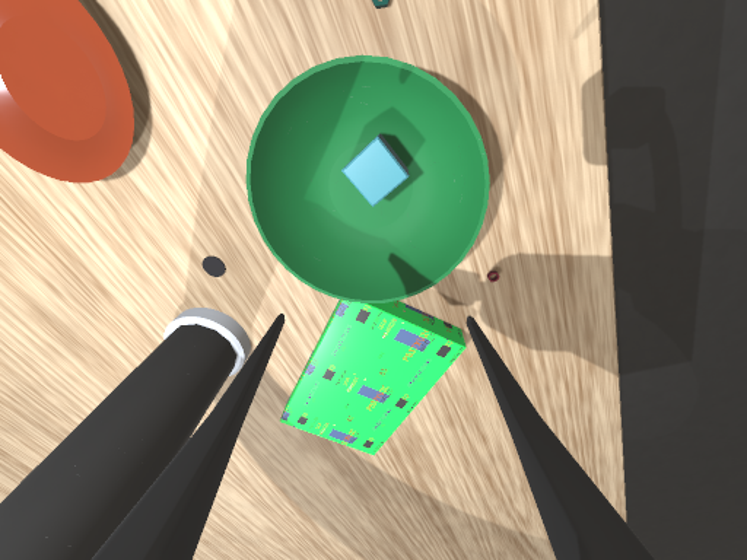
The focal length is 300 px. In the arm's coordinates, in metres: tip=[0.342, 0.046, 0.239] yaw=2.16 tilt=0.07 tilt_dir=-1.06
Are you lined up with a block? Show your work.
Block: at (377, 171)
Spot straight below the gripper: (386, 223)
Error right in the image: about -0.005 m
Error up in the image: about 0.049 m
Image right, in the arm's axes = (cos(yaw), sin(yaw)) = (cos(2.16), sin(2.16)) = (-0.556, 0.831)
Image up, in the arm's axes = (-sin(yaw), cos(yaw)) = (-0.831, -0.556)
Move = error right * image right + error up * image up = -0.005 * (-0.556, 0.831) + 0.049 * (-0.831, -0.556) = (-0.038, -0.031) m
Goal = tip + move = (0.342, 0.046) + (-0.038, -0.031) = (0.304, 0.015) m
Length of the move = sqrt((-0.038)^2 + (-0.031)^2) = 0.049 m
Lined up (within 0.02 m)? 0.049 >= 0.02, so no
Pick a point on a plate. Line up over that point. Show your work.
Plate: at (62, 92)
Spot straight below the gripper: (386, 223)
Error right in the image: about -0.254 m
Error up in the image: about 0.097 m
Image right, in the arm's axes = (cos(yaw), sin(yaw)) = (cos(2.16), sin(2.16)) = (-0.556, 0.831)
Image up, in the arm's axes = (-sin(yaw), cos(yaw)) = (-0.831, -0.556)
Move = error right * image right + error up * image up = -0.254 * (-0.556, 0.831) + 0.097 * (-0.831, -0.556) = (0.061, -0.265) m
Goal = tip + move = (0.342, 0.046) + (0.061, -0.265) = (0.403, -0.219) m
Length of the move = sqrt(0.061^2 + (-0.265)^2) = 0.272 m
Lined up to begin with (within 0.02 m)? 0.272 >= 0.02, so no
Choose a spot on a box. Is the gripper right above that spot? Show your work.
Box: at (371, 372)
Spot straight below the gripper: (386, 223)
Error right in the image: about -0.010 m
Error up in the image: about -0.155 m
Image right, in the arm's axes = (cos(yaw), sin(yaw)) = (cos(2.16), sin(2.16)) = (-0.556, 0.831)
Image up, in the arm's axes = (-sin(yaw), cos(yaw)) = (-0.831, -0.556)
Move = error right * image right + error up * image up = -0.010 * (-0.556, 0.831) + (-0.155) * (-0.831, -0.556) = (0.134, 0.078) m
Goal = tip + move = (0.342, 0.046) + (0.134, 0.078) = (0.476, 0.124) m
Length of the move = sqrt(0.134^2 + 0.078^2) = 0.155 m
Lined up (within 0.02 m)? 0.155 >= 0.02, so no
